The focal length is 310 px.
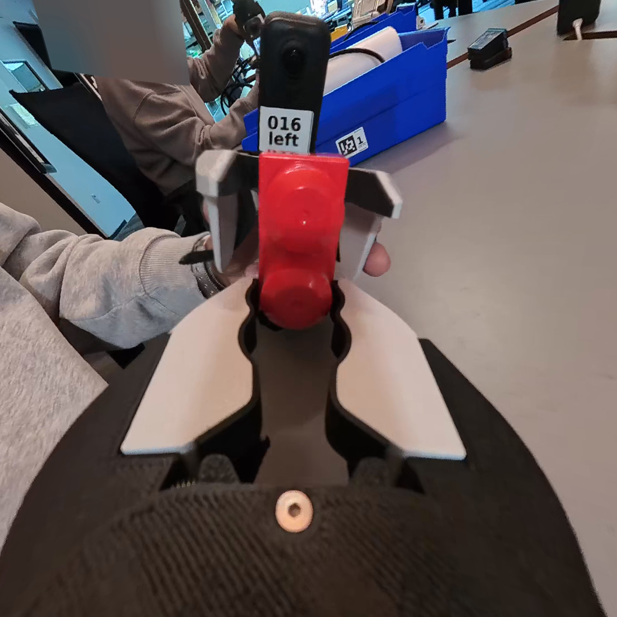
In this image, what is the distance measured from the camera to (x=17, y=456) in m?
0.22

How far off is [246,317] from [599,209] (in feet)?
0.88

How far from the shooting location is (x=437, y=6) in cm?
326.0

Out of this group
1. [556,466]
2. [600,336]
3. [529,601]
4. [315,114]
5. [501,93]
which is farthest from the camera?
[501,93]

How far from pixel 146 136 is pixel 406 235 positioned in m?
0.84

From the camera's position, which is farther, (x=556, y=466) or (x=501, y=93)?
(x=501, y=93)

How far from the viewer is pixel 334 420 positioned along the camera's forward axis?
7.6 centimetres

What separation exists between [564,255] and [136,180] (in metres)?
1.17

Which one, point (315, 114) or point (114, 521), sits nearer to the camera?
point (114, 521)

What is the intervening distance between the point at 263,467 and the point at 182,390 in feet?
0.45

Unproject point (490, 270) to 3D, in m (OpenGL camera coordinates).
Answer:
(0.129, 0.028, -0.225)

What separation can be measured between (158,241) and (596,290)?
0.34 meters

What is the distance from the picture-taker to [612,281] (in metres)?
0.18

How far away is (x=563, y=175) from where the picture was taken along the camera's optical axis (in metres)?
0.26

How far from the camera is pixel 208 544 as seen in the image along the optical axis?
0.154 ft

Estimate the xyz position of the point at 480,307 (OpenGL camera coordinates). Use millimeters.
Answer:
(111, 2, -207)

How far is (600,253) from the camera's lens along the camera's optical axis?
0.20 m

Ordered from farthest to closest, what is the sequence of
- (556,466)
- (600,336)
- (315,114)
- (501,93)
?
(501,93), (315,114), (600,336), (556,466)

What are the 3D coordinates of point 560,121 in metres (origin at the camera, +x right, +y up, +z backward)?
(0.255, 0.192, -0.319)

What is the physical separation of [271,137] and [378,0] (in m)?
1.07

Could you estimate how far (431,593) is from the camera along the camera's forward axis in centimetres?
4.5

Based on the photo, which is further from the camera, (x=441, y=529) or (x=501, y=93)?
(x=501, y=93)

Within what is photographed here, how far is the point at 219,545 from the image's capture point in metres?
0.05
